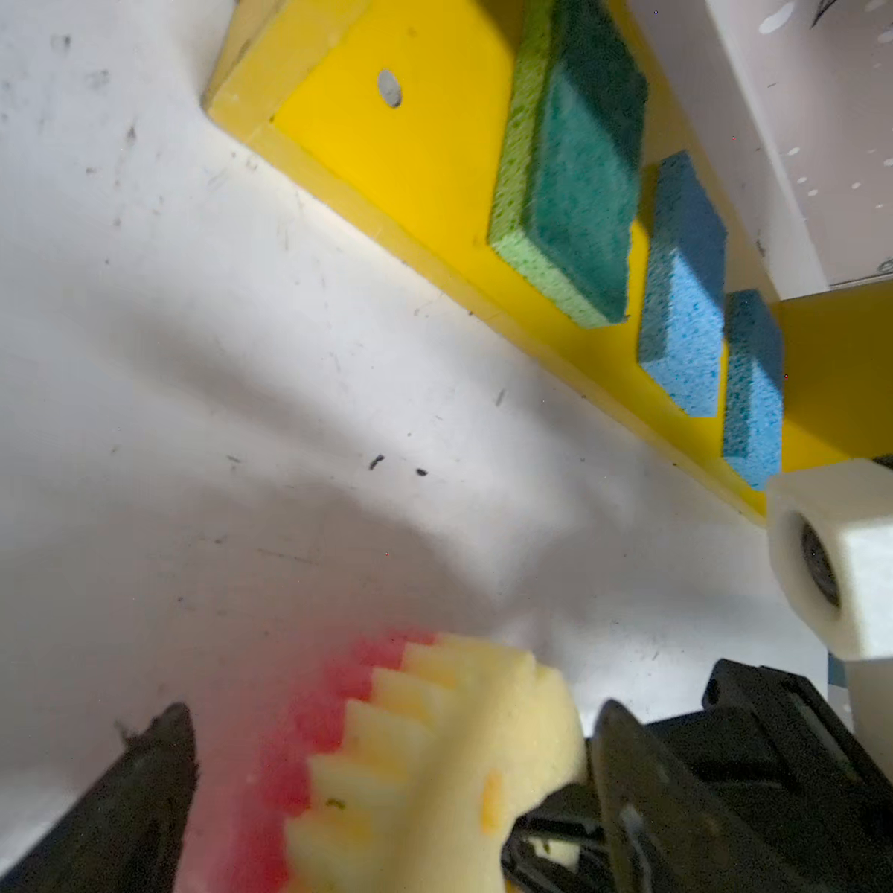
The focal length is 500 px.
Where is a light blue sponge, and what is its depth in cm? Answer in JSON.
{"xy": [680, 330], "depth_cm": 26.4}
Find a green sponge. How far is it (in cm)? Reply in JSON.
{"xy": [566, 190], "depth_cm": 17.8}
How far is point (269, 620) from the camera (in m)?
0.131
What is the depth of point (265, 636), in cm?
13.0
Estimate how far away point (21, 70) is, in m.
0.100
